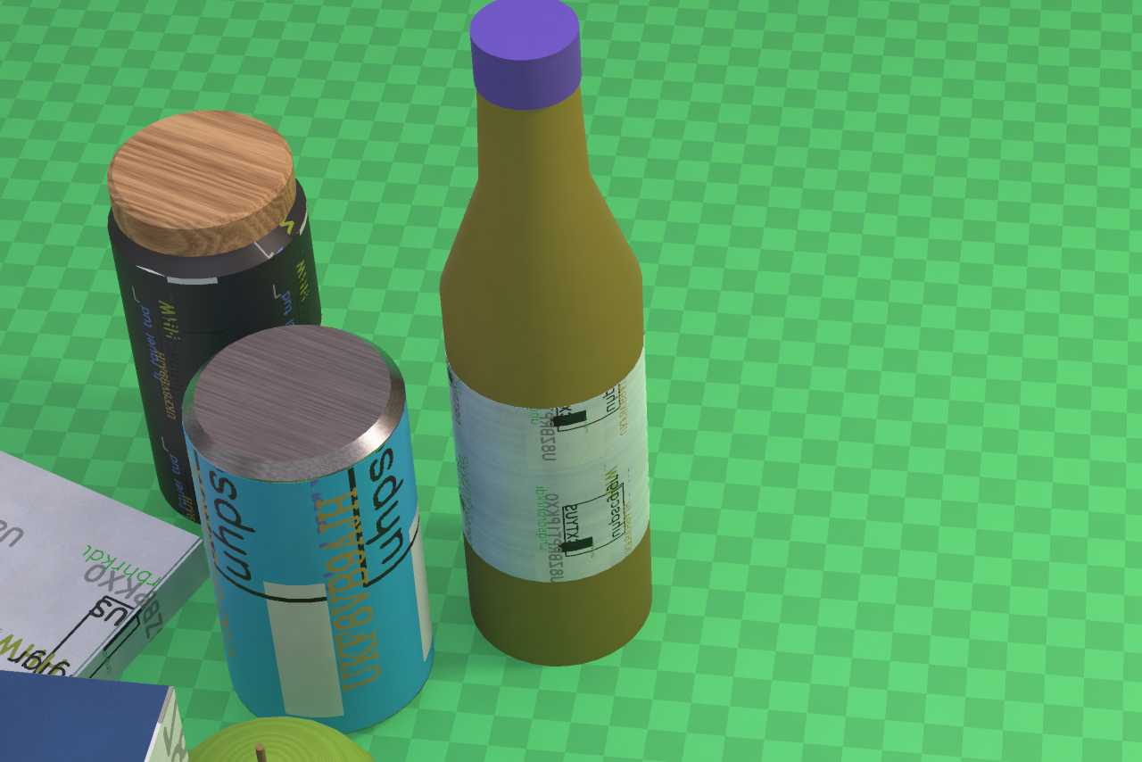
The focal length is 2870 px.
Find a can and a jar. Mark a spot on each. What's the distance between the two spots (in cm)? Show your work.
Can: at (311, 525), depth ≈ 83.2 cm
Jar: at (203, 260), depth ≈ 88.3 cm
Offset across the image ≈ 8.8 cm
Depth offset = 88.3 - 83.2 = 5.1 cm
Distance = √(offset across the image² + depth offset²) = √(8.8² + 5.1²) = 10.2 cm
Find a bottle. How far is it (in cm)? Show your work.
Location: (545, 360)
Edges: (444, 336), (643, 328)
Apparent span = √((643 - 444)² + (336 - 328)²) = 199 px
Real span ≈ 5.9 cm
Distance from the camera = focal length · real span / apparent span = 2870 · 5.9 / 199 = 85.1 cm
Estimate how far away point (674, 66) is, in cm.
114.6
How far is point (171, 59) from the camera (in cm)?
116.3
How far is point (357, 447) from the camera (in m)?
0.824
